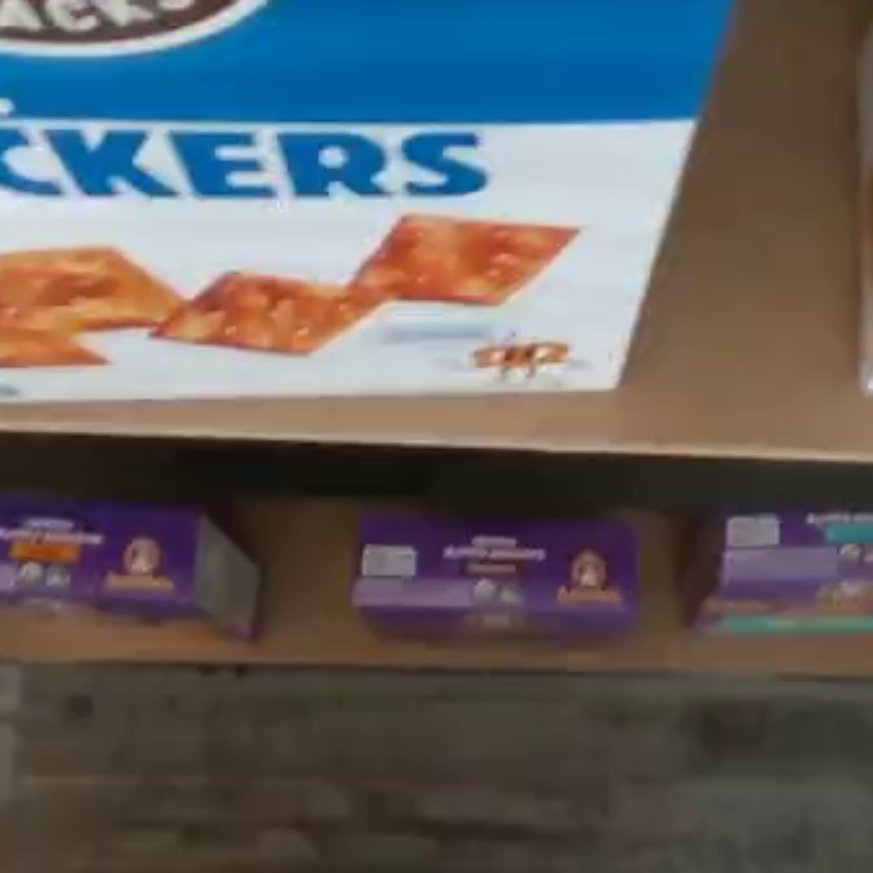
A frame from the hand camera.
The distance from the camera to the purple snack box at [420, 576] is seven hundred fifty-nine millimetres.
